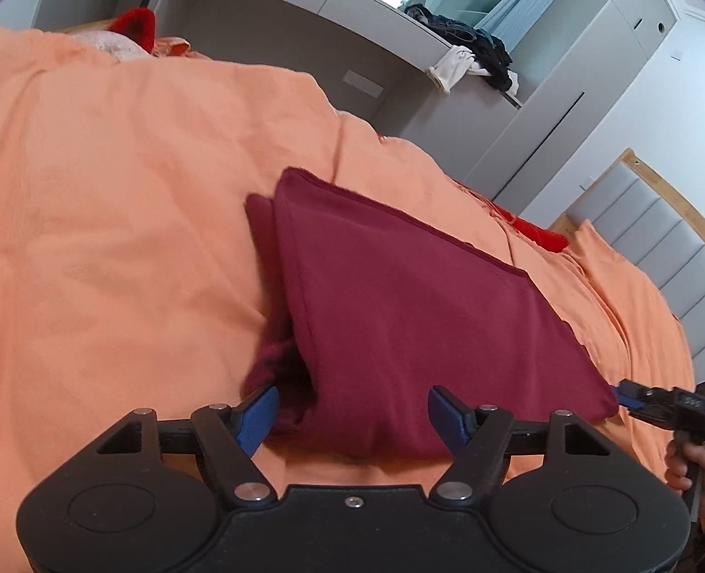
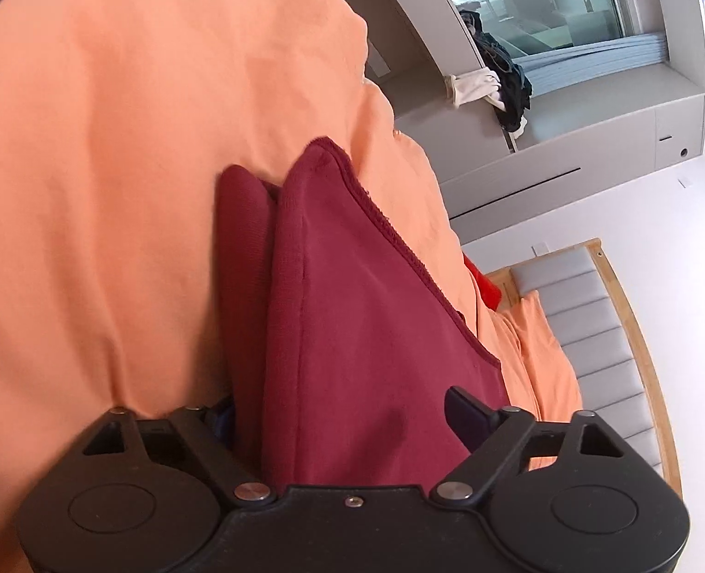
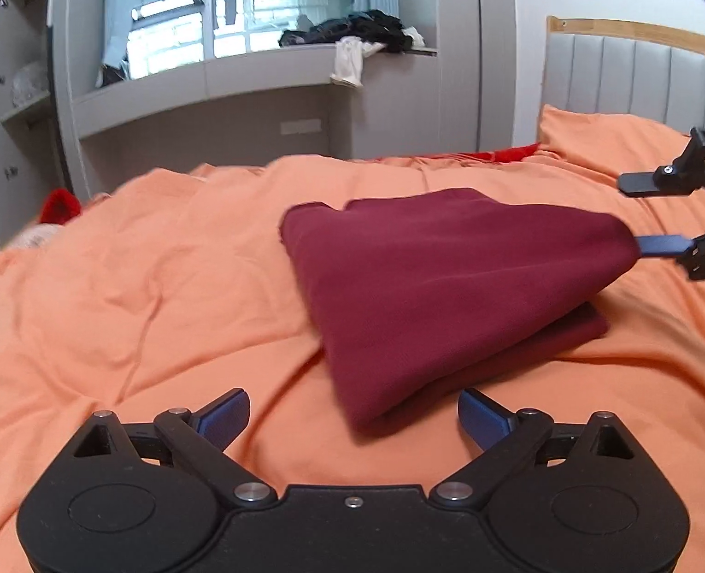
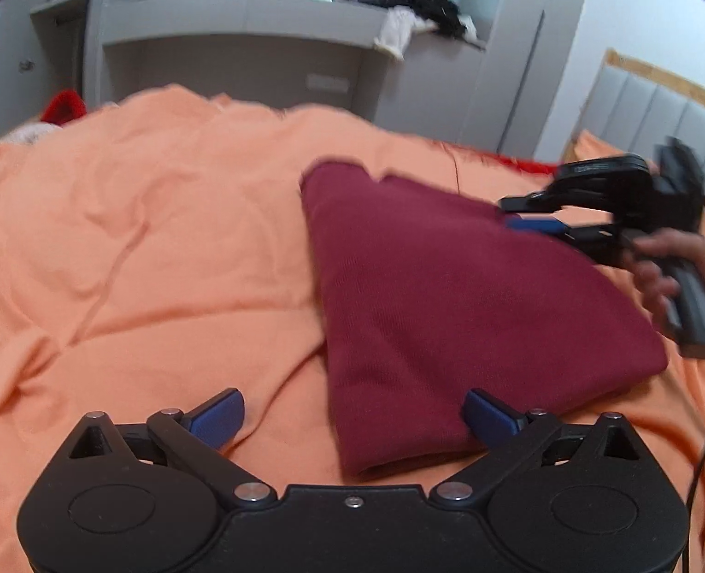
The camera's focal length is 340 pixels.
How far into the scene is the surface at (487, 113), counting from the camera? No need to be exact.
5 feet
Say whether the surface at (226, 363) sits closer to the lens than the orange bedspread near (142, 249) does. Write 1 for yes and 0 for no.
1
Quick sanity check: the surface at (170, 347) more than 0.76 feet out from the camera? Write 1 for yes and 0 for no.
0
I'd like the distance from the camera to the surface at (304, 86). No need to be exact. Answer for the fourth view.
6 feet
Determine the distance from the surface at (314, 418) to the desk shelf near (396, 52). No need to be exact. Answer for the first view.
5 feet
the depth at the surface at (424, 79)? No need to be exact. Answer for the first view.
5 feet
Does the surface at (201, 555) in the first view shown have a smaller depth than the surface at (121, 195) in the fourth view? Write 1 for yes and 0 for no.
1
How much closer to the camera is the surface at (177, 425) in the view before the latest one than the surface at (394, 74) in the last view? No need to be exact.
4 feet
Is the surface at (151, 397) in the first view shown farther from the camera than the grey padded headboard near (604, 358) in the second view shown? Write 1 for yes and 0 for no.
0
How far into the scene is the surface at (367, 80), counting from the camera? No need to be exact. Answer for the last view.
5 feet
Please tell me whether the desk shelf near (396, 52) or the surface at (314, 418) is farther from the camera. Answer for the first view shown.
The desk shelf near (396, 52)
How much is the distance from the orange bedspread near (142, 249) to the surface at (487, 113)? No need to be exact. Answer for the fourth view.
6 feet
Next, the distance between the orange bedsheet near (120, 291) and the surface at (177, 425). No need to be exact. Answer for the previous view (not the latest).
1 foot
